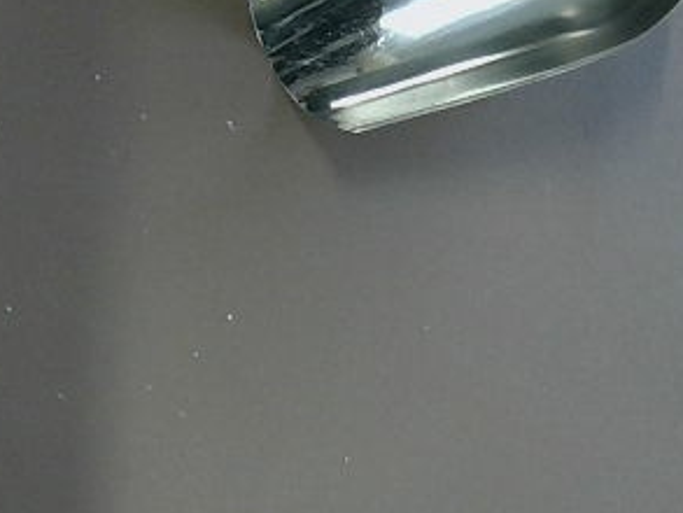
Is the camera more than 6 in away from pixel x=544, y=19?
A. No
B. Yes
B
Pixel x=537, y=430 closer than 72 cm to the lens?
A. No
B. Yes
B
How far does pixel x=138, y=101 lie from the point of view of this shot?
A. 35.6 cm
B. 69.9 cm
A
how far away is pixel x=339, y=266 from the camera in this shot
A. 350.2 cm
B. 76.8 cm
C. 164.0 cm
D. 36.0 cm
D
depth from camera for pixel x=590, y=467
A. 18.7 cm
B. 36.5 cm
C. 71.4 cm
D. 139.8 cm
B
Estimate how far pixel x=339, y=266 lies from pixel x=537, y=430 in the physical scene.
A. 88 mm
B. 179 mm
A
